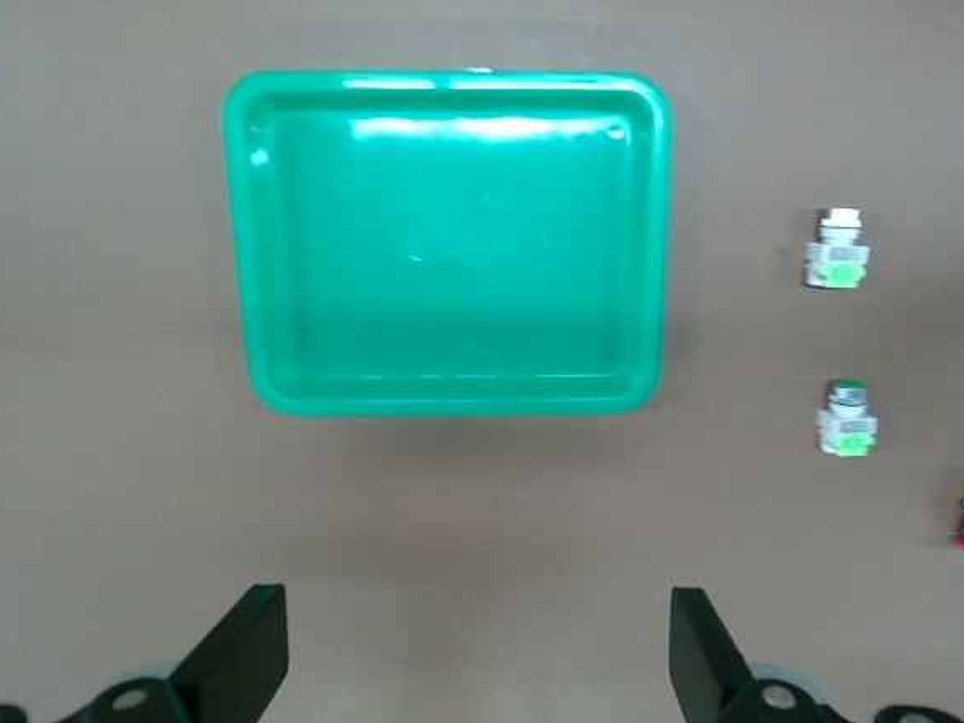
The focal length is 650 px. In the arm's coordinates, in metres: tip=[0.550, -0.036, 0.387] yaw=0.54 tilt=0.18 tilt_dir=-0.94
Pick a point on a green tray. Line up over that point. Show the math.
Green tray: pixel (451, 234)
Going straight down, the gripper lands at: (500, 303)
Gap right in the picture: about -0.037 m
Gap up in the picture: about 0.057 m
Picture right, in the arm's axes = (cos(yaw), sin(yaw)) = (cos(0.54), sin(0.54)) = (0.858, 0.514)
Picture up, in the arm's axes = (-sin(yaw), cos(yaw)) = (-0.514, 0.858)
Move = gap right * picture right + gap up * picture up = -0.037 * (0.858, 0.514) + 0.057 * (-0.514, 0.858) = (-0.061, 0.030) m
Target = tip + move = (0.550, -0.036) + (-0.061, 0.030) = (0.489, -0.006) m
Distance to move = sqrt((-0.061)^2 + 0.030^2) = 0.068 m
Already lined up (within 0.02 m)? 0.068 >= 0.02, so no
